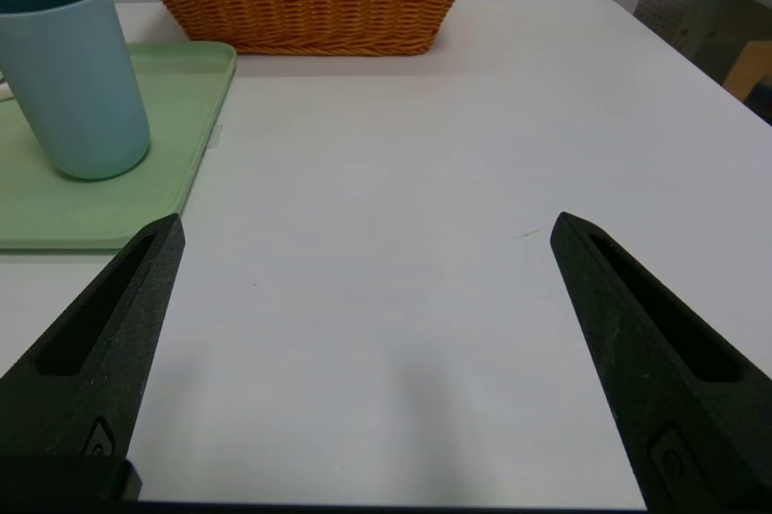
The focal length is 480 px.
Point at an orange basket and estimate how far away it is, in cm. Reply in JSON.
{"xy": [288, 17], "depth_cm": 41.3}
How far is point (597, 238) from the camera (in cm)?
10.6
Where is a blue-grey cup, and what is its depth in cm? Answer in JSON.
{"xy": [47, 21], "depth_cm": 23.3}
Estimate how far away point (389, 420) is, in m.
0.192
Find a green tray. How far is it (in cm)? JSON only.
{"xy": [27, 208], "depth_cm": 29.1}
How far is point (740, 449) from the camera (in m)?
0.062
